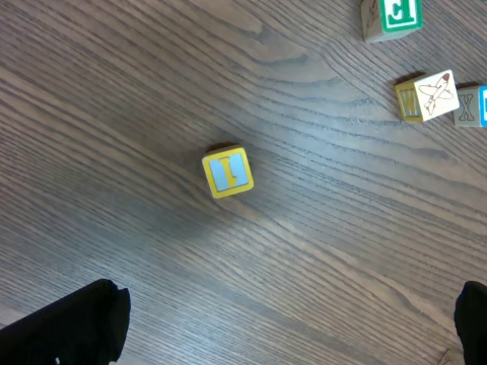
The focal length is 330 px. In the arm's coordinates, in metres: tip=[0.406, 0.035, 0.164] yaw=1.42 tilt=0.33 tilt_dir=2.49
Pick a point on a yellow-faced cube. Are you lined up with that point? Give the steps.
Yellow-faced cube: at (225, 165)
Going straight down, the gripper lands at: (244, 190)
Gap right in the image ≈ -0.015 m
Gap up in the image ≈ 0.023 m
Image right, in the arm's axes = (cos(yaw), sin(yaw)) = (cos(1.42), sin(1.42)) = (0.150, 0.989)
Image up, in the arm's axes = (-sin(yaw), cos(yaw)) = (-0.989, 0.150)
Move = gap right × image right + gap up × image up = -0.015 × (0.150, 0.989) + 0.023 × (-0.989, 0.150) = (-0.025, -0.011) m
New position = tip + move = (0.406, 0.035) + (-0.025, -0.011) = (0.381, 0.024) m
Length of the move = √((-0.025)² + (-0.011)²) = 0.027 m
Lined up (within 0.02 m)? 0.027 ≥ 0.02, so no
